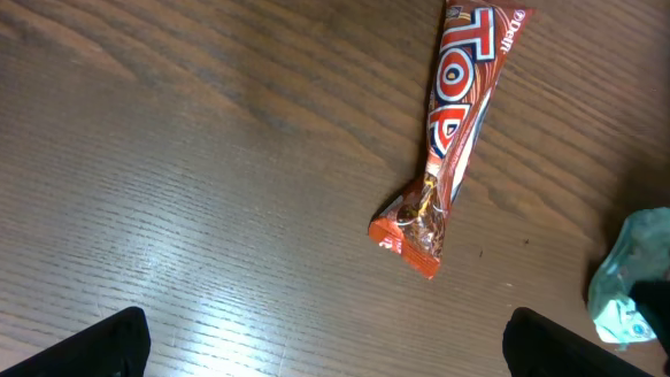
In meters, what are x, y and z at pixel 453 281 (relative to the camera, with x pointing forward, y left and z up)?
(0.280, -0.089, -0.069)

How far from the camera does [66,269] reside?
0.223m

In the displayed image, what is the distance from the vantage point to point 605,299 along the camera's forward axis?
28.9 cm

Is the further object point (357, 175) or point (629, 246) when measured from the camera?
point (629, 246)

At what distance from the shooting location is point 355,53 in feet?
0.772

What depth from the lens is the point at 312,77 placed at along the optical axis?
0.233 metres

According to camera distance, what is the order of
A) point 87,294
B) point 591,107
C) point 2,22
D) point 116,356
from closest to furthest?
point 116,356
point 2,22
point 87,294
point 591,107

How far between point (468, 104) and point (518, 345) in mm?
161

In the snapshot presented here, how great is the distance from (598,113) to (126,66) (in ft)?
1.052

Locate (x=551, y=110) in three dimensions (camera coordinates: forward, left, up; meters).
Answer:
(0.270, -0.155, 0.056)

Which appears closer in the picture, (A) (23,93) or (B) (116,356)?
(B) (116,356)

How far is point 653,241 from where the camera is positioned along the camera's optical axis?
0.280 m

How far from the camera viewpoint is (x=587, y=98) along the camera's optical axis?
0.275 m

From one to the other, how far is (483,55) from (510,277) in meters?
0.170

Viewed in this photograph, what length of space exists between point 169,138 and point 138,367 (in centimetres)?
16.0

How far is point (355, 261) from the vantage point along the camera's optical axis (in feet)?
0.857

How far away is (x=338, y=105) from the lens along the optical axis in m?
0.239

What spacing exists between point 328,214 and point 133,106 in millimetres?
135

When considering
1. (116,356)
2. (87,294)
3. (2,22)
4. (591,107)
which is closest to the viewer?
(116,356)

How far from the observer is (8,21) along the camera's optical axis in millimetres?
195

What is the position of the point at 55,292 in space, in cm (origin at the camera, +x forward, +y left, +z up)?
(22.4, 17.4, -6.5)

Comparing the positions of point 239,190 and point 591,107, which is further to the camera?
point 591,107

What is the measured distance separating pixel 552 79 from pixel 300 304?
237mm
